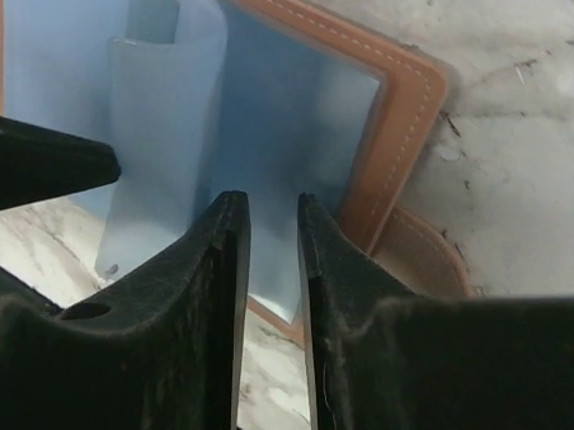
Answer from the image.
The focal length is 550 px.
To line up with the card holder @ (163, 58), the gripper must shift left.
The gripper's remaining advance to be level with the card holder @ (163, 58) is 1.2 in.
